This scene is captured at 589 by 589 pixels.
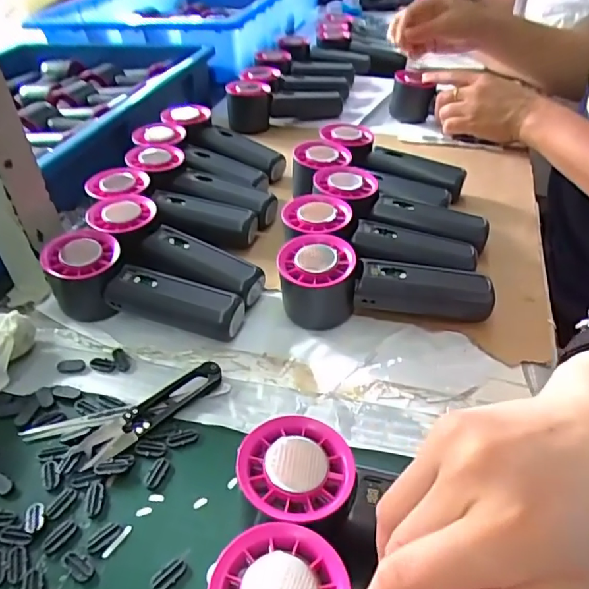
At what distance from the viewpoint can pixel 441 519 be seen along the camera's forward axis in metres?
0.170

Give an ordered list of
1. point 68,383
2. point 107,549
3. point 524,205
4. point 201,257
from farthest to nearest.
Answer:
point 524,205
point 201,257
point 68,383
point 107,549

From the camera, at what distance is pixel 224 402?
0.350 metres

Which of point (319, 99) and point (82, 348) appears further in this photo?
point (319, 99)

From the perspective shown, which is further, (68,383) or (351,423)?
(68,383)

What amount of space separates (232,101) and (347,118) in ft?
0.528

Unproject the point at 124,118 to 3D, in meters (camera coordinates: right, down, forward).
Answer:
(-0.205, -0.211, 0.620)

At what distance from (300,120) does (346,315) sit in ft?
1.278

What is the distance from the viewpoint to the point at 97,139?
602 millimetres

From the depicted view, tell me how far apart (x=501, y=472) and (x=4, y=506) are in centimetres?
27.7

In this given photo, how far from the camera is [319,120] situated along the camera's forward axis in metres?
0.705

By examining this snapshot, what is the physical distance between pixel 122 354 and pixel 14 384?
77 millimetres

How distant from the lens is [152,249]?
424mm

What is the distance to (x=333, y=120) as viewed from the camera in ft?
2.324

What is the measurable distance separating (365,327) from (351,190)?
0.130m

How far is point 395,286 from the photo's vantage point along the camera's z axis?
1.243 feet

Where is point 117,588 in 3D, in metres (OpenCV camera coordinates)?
(-0.090, 0.150, 0.263)

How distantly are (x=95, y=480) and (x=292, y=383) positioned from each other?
0.137m

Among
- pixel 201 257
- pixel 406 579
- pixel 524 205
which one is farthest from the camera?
pixel 524 205

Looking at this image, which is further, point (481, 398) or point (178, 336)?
point (178, 336)

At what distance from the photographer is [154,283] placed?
0.395 m

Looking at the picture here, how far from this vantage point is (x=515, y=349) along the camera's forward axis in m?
0.373

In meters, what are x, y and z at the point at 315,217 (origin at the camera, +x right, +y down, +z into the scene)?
(0.017, -0.063, 0.419)
